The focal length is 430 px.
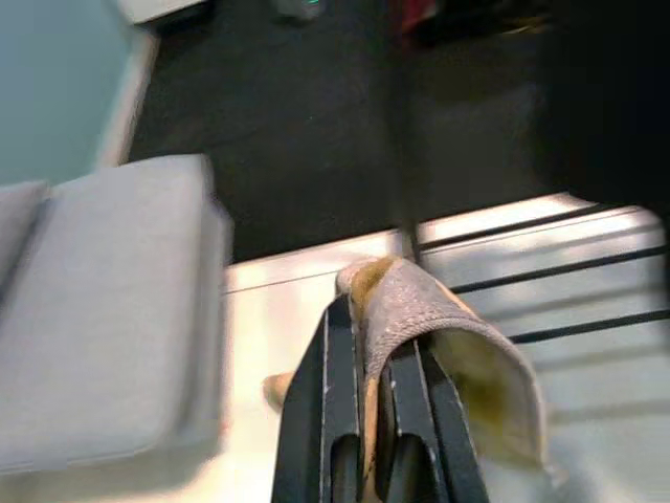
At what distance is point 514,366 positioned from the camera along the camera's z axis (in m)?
0.085

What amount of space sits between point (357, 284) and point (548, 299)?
85.4 cm

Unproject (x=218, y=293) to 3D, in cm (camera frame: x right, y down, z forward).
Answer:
(-24.1, 8.8, 86.4)

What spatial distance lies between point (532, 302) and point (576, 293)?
0.271ft

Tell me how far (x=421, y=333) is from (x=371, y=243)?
968 mm

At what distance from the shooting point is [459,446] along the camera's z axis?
67mm

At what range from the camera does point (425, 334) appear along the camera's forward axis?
3.57 inches

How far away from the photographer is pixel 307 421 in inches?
2.76

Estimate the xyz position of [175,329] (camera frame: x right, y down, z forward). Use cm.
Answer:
(-25.5, 12.4, 67.0)

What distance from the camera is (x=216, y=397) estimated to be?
0.775 metres

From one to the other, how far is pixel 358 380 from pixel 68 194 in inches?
37.71

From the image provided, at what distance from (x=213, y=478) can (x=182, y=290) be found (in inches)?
16.63

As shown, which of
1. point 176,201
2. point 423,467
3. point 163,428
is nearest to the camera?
point 423,467

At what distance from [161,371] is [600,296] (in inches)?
31.29

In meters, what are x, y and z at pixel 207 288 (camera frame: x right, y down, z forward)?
(-0.246, 0.072, 0.809)

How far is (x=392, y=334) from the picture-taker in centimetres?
8.1

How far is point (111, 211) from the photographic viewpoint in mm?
813

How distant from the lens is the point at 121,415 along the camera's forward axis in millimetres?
596

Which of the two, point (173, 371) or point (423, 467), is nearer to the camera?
point (423, 467)

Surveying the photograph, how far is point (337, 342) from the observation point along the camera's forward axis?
8.3cm

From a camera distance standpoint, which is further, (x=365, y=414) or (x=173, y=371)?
(x=173, y=371)

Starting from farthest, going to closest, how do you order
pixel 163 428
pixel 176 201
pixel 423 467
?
pixel 176 201 > pixel 163 428 > pixel 423 467
